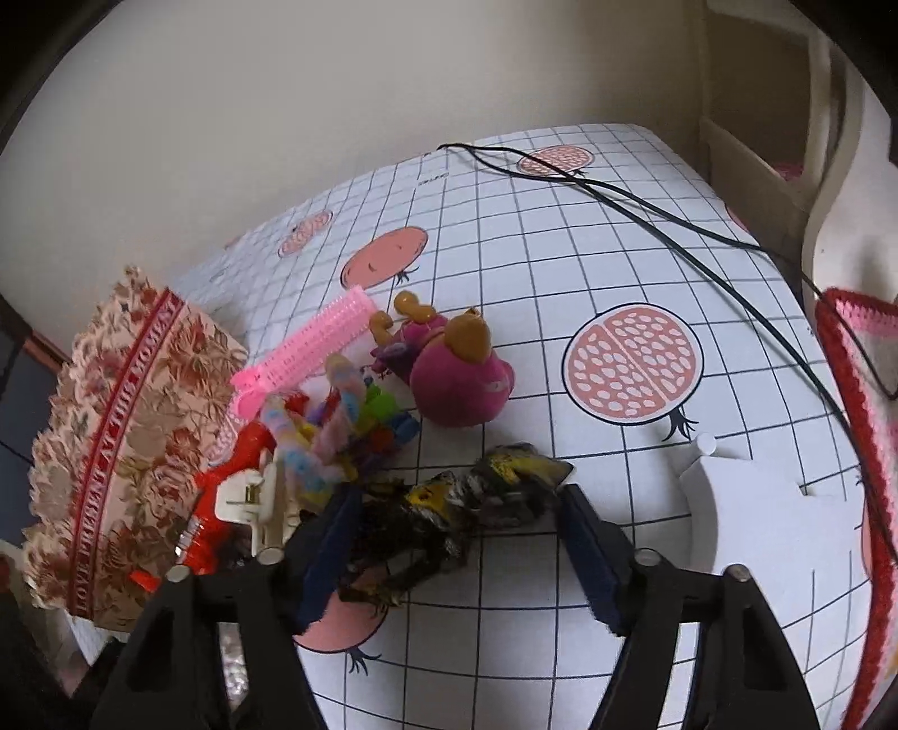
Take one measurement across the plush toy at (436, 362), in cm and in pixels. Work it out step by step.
True span ≈ 3.8 cm
Opposite edges: (411, 390), (480, 316)
Apparent span = sqrt((480 - 411)^2 + (390 - 316)^2) = 101 px
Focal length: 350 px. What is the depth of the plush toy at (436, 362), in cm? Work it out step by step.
Depth = focal length * true span / apparent span = 350 * 3.8 / 101 = 13.2 cm
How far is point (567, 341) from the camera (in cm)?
15.5
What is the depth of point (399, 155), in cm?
34.6
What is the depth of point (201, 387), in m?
0.191
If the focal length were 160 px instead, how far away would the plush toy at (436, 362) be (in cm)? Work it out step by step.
Depth = focal length * true span / apparent span = 160 * 3.8 / 101 = 6.0 cm
